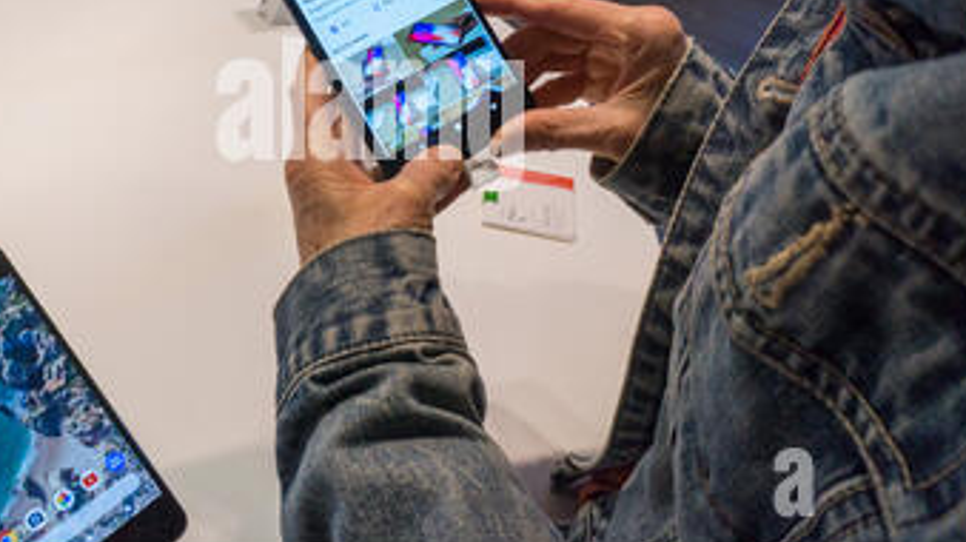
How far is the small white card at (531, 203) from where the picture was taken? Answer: about 21.1 inches
